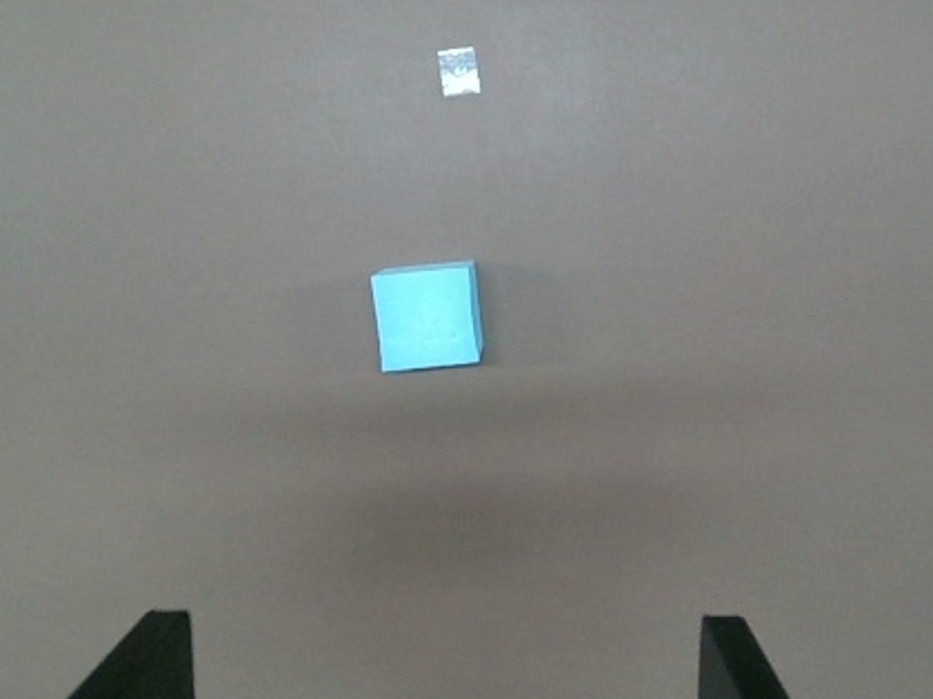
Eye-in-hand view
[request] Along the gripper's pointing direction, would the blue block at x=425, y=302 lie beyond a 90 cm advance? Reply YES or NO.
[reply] NO
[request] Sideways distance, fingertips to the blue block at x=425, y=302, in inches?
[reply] 1.6 in left
